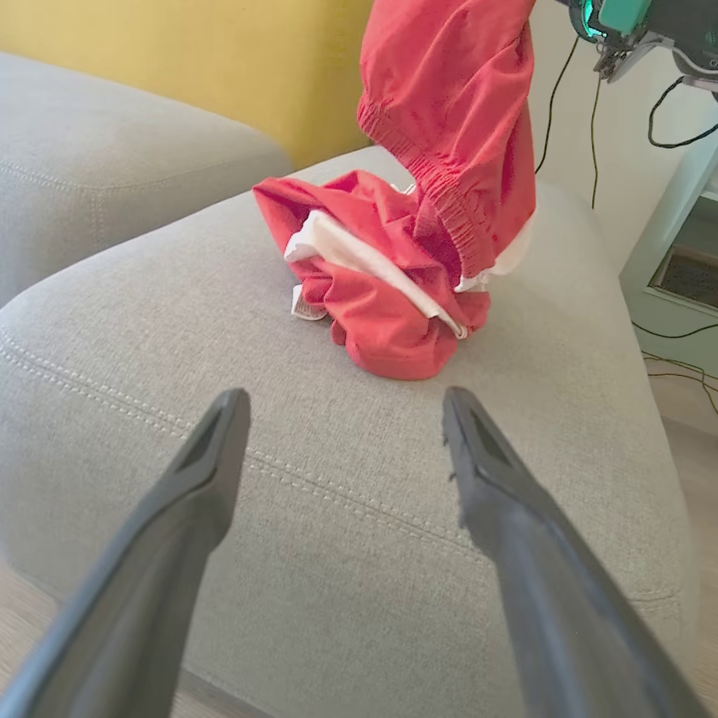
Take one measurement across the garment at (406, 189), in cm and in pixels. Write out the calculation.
Physical size ≈ 20.8 cm
Endpoints: (254, 189), (535, 189)
Size in the image = 535 − 254 = 281 px
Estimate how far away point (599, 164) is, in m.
1.28
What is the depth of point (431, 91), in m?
0.28
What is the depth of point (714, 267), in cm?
123.3
